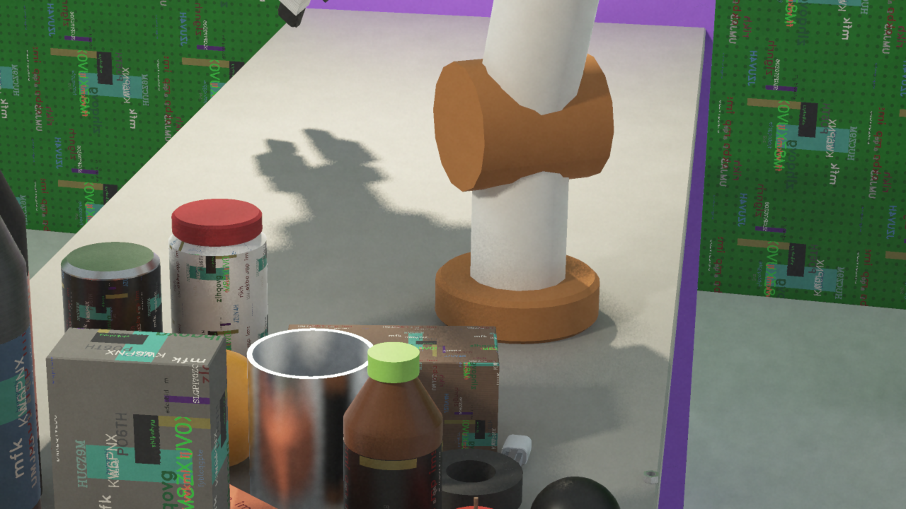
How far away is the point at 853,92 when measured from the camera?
3.583m

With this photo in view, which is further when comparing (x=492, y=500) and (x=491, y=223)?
(x=491, y=223)

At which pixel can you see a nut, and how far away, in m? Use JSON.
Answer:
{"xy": [650, 477], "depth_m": 1.266}

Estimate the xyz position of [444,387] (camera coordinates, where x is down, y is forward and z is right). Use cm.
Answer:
(8.7, 127.8, -0.5)

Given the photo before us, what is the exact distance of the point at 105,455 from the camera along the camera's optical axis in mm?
1025

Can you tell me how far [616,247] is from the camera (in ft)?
5.577

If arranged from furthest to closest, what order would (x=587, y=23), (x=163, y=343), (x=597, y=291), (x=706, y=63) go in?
(x=706, y=63) > (x=597, y=291) > (x=587, y=23) > (x=163, y=343)

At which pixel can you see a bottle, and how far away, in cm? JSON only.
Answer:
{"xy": [393, 436], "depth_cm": 110.8}

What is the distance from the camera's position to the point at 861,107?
141.28 inches

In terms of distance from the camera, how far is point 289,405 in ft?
3.847

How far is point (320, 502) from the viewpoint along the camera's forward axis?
119.4 centimetres

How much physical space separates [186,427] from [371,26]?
1.502 meters

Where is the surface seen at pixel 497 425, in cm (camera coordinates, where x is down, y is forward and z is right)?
(11.4, 128.8, 2.9)

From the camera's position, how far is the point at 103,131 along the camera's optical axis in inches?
155.06

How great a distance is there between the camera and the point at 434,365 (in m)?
1.272

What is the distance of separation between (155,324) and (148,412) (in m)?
0.299

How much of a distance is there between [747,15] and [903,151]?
38.7cm

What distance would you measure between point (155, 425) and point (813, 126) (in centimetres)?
275.2

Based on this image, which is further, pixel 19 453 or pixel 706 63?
pixel 706 63
